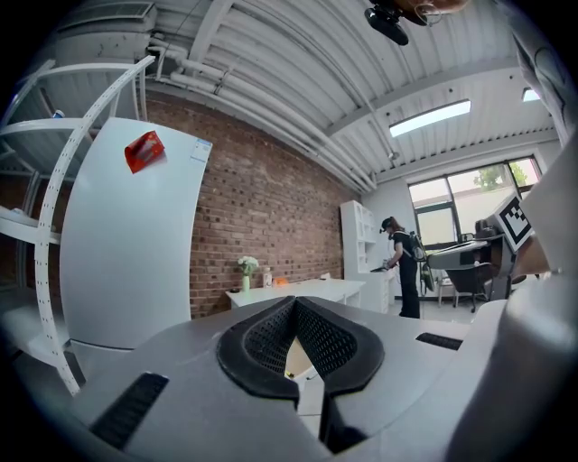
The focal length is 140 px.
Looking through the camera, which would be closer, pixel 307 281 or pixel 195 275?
pixel 195 275

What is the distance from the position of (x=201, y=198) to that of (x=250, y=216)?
0.45 metres

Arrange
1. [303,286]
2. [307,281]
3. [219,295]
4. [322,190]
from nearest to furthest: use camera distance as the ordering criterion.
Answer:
1. [219,295]
2. [303,286]
3. [307,281]
4. [322,190]

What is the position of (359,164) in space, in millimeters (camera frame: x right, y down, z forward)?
(1417, -1365, 2538)

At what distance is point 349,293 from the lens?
110.4cm

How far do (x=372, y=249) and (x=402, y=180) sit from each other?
5.619ft

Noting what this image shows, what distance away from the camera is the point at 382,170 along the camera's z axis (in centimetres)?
267.5

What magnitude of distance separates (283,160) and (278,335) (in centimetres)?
181.0

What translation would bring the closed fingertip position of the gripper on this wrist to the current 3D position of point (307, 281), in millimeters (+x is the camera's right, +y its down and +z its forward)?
(166, 534, 1366)

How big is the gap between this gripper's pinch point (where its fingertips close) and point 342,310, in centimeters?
4.0

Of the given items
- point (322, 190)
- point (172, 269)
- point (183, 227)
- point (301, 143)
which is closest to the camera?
point (172, 269)

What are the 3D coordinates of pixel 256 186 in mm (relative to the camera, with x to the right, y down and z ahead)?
(-355, -442, 1331)

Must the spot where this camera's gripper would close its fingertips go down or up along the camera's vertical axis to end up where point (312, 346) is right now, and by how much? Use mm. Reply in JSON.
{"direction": "down", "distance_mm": 26}

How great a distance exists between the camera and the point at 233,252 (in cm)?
109.7

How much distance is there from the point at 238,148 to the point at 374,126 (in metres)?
1.97

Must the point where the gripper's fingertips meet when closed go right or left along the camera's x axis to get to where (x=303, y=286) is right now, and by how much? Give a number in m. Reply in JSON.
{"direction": "right", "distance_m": 0.106}

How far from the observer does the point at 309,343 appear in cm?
8.0

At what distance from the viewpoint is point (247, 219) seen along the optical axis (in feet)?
4.02

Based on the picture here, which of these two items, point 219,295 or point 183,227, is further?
point 219,295

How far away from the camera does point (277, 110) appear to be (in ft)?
4.30

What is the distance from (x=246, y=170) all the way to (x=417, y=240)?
231.7cm

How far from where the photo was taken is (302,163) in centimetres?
184.9

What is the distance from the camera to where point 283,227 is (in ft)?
4.85

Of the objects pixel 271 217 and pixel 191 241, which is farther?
pixel 271 217

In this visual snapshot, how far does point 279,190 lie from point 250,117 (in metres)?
0.95

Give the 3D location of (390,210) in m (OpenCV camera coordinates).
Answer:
(2.180, -0.425, 2.641)

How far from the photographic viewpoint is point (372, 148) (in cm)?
207.2
